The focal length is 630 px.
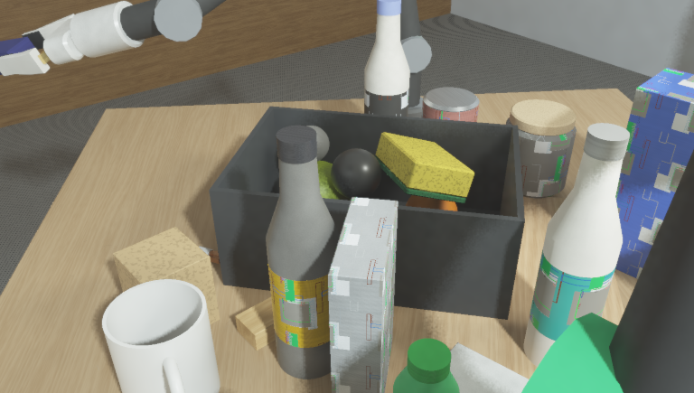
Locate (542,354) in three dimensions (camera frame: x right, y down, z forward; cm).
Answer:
(17.7, 14.3, 56.2)

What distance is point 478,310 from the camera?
2.054 feet

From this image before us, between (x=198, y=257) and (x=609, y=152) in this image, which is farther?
(x=198, y=257)

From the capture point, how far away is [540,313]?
54.7 cm

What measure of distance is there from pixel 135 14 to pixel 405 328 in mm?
479

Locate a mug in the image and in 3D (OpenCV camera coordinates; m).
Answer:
[151, 365], at (-0.150, 0.129, 0.482)

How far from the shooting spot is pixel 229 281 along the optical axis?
0.671 meters

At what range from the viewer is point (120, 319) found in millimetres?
527

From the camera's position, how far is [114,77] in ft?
8.943

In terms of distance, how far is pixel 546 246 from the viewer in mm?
521

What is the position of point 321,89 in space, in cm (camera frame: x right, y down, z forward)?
(-11.6, -48.1, 283.6)

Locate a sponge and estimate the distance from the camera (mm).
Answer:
(423, 168), 625 mm

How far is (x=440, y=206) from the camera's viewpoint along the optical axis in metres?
0.685

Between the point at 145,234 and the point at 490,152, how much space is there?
0.425m

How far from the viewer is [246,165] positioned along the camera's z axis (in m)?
0.693

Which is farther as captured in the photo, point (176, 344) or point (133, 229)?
point (133, 229)

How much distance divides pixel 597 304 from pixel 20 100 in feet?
8.406

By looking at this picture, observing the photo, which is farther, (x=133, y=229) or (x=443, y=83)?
(x=443, y=83)

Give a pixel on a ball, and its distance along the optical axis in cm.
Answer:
[356,173], 67.2 cm

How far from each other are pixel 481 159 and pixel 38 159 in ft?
6.630

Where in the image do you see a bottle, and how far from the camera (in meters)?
(426, 383), 0.424 meters
